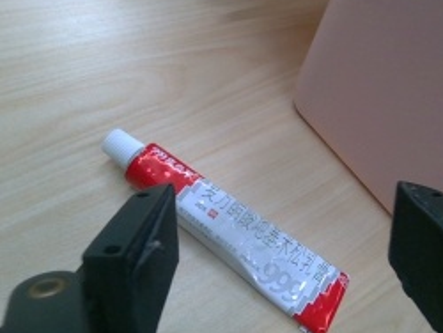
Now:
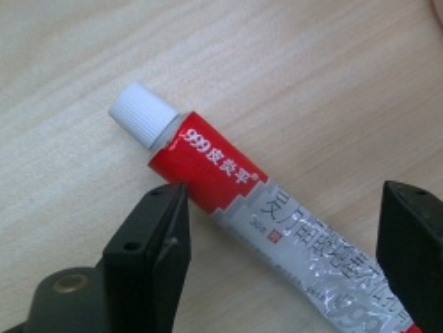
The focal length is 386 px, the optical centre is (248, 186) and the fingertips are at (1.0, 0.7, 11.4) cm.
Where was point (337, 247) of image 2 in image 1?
[258, 222]
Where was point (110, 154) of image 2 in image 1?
[96, 182]
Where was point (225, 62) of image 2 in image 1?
[175, 135]
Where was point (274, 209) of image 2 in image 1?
[210, 195]
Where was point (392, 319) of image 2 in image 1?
[309, 281]
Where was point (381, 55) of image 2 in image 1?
[272, 135]
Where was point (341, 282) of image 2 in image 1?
[265, 251]
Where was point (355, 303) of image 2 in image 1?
[279, 270]
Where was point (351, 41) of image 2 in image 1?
[253, 127]
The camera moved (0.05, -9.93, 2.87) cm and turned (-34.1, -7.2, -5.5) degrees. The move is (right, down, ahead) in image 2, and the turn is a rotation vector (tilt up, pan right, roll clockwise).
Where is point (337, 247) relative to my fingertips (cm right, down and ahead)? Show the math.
Same point in image 1: (258, 222)
Lens distortion: small
With the camera's turn undone = (258, 222) rotated by (34.1, 7.2, 5.5) degrees = (322, -23)
Disparity in y = -23 - 247 = -270 px
Pixels from centre = -23 - 186 = -209 px
Depth = (focal length * move down - pixels from centre * move ahead) / disparity = (386 * (-9.93) - (-209) * 2.87) / (-270) = (-3832.98 - (-599.83)) / (-270) = -3233.15 / (-270) = 12.0 cm
Right of the camera = (x - centre x) * depth / focal length = (337 - 248) * 12.0 / 386 = 2.8 cm
Down from the camera = (y - centre y) * depth / focal length = (247 - 186) * 12.0 / 386 = 1.9 cm
From the fingertips = (right, down, depth) - fingertips = (2.8, 1.9, 12.0) - (1.0, 0.7, 11.4) = (1.8, 1.2, 0.6) cm
Between the fingers? maybe
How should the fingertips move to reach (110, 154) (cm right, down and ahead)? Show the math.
Same point in image 1: (96, 182)
Lens distortion: small
With the camera's turn undone = (96, 182) rotated by (34.1, 7.2, 5.5) degrees = (138, -91)
Disparity in y = -91 - 154 = -245 px
Pixels from centre = -91 - 186 = -277 px
Depth = (focal length * move down - pixels from centre * move ahead) / disparity = (386 * (-9.93) - (-277) * 2.87) / (-245) = (-3832.98 - (-794.99)) / (-245) = -3037.99 / (-245) = 12.4 cm
Right of the camera = (x - centre x) * depth / focal length = (110 - 248) * 12.4 / 386 = -4.4 cm
Down from the camera = (y - centre y) * depth / focal length = (154 - 186) * 12.4 / 386 = -1.0 cm
From the fingertips = (right, down, depth) - fingertips = (-4.4, -1.0, 12.4) - (1.0, 0.7, 11.4) = (-5.4, -1.7, 1.0) cm
Between the fingers? no
